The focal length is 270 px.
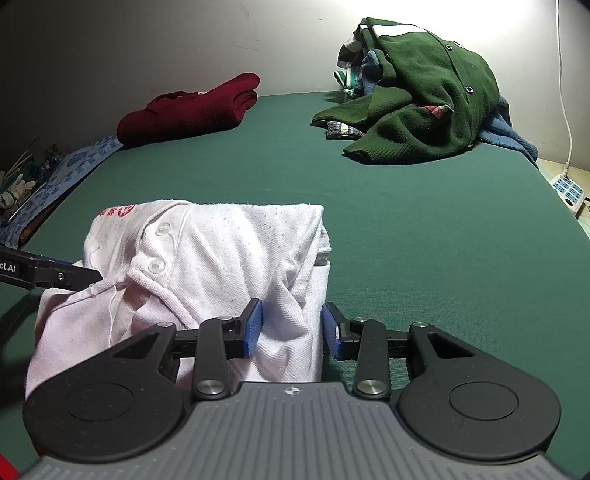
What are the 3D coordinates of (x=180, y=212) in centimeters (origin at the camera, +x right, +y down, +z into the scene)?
(-8.3, -2.1, 19.0)

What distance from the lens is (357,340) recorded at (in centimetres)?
9.0

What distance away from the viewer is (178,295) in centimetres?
14.7

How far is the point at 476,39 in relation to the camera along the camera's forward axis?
0.40 metres

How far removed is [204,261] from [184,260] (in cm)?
1.3

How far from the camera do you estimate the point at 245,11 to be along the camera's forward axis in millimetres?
457

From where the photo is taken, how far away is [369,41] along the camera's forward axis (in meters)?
0.36

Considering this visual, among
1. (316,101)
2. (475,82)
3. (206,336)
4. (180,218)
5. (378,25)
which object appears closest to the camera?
(206,336)

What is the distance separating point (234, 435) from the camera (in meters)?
0.04

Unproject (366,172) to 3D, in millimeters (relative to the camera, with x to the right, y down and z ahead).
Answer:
(81, -76, 293)

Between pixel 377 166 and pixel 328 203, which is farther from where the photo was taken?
pixel 377 166

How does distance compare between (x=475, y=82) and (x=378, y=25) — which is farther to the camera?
(x=378, y=25)

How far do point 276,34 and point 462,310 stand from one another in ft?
2.07

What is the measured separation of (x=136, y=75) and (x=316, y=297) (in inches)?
31.39

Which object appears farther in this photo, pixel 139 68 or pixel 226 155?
pixel 139 68

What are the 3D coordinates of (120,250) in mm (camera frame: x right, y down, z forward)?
(-132, 7, 181)

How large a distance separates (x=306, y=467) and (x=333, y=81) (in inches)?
26.39

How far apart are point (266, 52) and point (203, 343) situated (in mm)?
650

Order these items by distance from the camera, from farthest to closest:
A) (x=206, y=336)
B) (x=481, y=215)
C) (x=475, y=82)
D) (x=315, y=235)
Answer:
(x=475, y=82)
(x=481, y=215)
(x=315, y=235)
(x=206, y=336)

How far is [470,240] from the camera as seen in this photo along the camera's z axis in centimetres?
20.2

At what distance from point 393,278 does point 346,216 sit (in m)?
0.08

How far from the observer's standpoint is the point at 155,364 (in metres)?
0.06

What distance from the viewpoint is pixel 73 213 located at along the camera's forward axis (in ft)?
1.07
